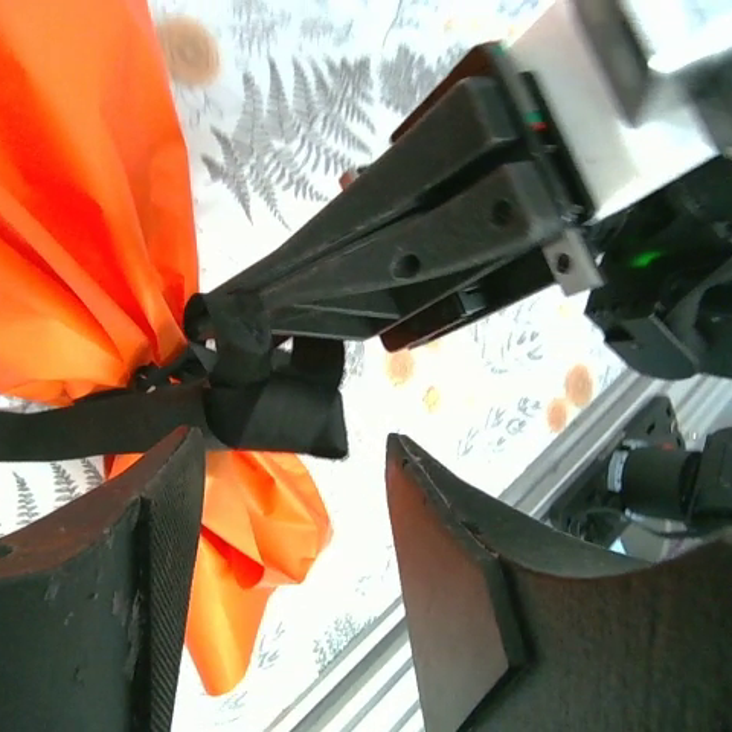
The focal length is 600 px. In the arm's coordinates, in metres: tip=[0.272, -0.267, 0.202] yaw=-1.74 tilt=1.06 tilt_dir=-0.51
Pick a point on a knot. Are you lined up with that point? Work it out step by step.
Knot: at (269, 410)
Where the gripper would land, going straight down: (111, 432)
Gap right in the picture ≈ 0.025 m
Gap up in the picture ≈ 0.009 m
Picture right, in the arm's axes = (cos(yaw), sin(yaw)) = (cos(-1.74), sin(-1.74)) = (-0.168, -0.986)
Picture up, in the arm's axes = (-sin(yaw), cos(yaw)) = (0.986, -0.168)
Move = gap right × picture right + gap up × picture up = 0.025 × (-0.168, -0.986) + 0.009 × (0.986, -0.168) = (0.005, -0.026) m
Target = tip + move = (0.272, -0.267) + (0.005, -0.026) = (0.277, -0.293) m
Distance to move = √(0.005² + (-0.026)²) = 0.026 m
Lined up (within 0.02 m)? 0.026 ≥ 0.02, so no
